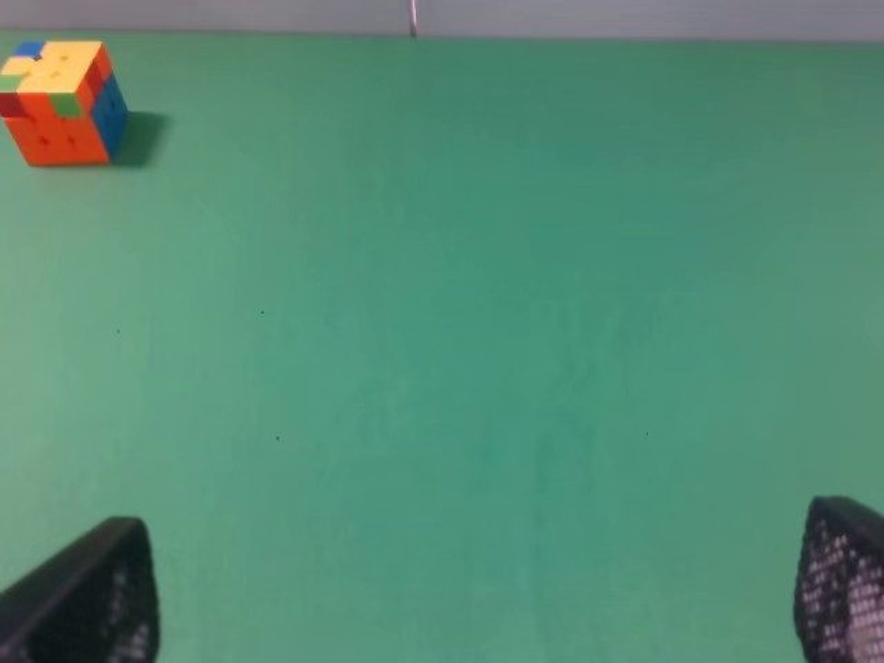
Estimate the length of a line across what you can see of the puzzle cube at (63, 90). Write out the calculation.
True size ≈ 7.9 cm
Opposite edges: (63, 42), (63, 165)
Size in the image = 165 − 42 = 123 px
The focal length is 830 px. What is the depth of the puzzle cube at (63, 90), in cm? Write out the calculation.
Depth = focal length × true size / size in the image = 830 × 7.9 / 123 = 53.3 cm
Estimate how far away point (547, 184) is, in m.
0.54
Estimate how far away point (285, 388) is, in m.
0.43
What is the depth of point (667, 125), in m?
0.57
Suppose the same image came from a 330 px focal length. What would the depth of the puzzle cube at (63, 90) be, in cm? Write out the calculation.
Depth = focal length × true size / size in the image = 330 × 7.9 / 123 = 21.2 cm
